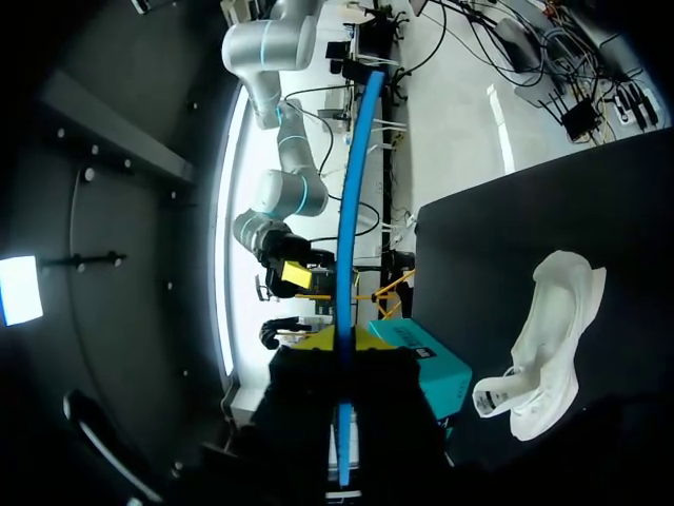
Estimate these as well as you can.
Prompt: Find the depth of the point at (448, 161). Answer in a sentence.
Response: The point at (448, 161) has a depth from the camera of 68.5 in.

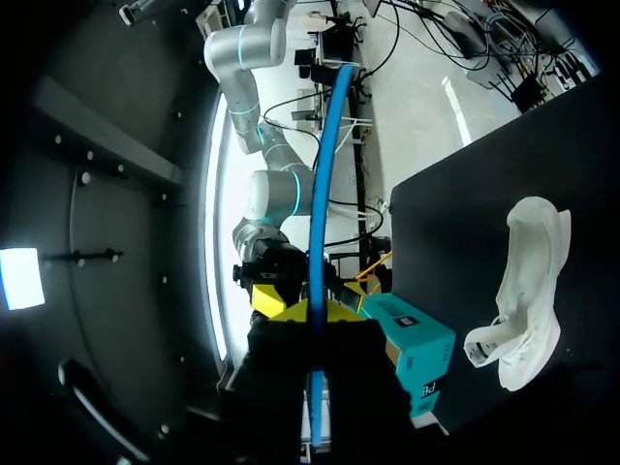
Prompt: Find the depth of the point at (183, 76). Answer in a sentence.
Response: The point at (183, 76) has a depth from the camera of 98.5 in.

